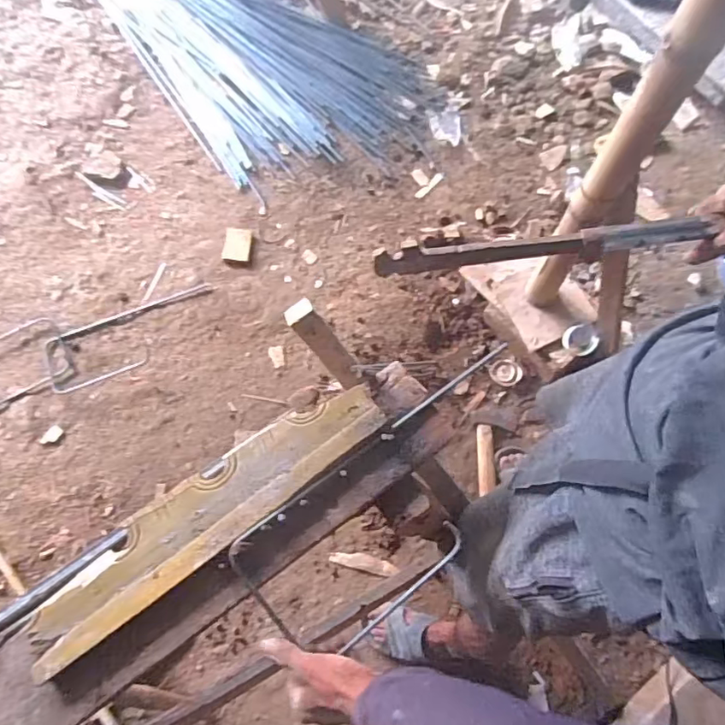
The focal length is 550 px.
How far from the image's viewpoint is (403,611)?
129.2cm

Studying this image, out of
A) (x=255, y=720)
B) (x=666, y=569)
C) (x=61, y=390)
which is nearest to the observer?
(x=666, y=569)

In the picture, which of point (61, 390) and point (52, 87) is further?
point (52, 87)

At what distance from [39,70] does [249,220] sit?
90.9 cm

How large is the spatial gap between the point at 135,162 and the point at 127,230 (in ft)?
0.796

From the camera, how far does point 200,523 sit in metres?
0.606

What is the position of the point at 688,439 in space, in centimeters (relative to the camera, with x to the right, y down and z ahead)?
(21.5, 5.1, 35.3)

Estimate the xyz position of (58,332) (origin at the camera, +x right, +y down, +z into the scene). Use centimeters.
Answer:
(-80.4, -7.6, 150.7)

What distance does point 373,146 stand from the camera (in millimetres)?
1737

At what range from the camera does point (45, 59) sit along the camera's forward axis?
1.907m

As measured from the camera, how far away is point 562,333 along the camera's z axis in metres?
1.395

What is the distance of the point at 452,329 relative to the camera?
1544 mm

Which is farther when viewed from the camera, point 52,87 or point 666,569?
point 52,87

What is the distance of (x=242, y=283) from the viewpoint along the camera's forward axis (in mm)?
1559

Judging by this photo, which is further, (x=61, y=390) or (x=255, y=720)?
(x=61, y=390)

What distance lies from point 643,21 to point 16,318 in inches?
81.75

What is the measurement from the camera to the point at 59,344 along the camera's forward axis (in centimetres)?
149.7

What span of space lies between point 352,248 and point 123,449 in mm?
828

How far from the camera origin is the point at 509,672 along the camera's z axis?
4.357 feet

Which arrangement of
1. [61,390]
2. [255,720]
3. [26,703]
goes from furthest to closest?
1. [61,390]
2. [255,720]
3. [26,703]

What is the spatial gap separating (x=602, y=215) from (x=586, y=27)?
4.319ft

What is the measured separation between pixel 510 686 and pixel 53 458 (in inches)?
50.68

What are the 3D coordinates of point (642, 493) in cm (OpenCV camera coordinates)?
(20.3, 9.5, 38.8)
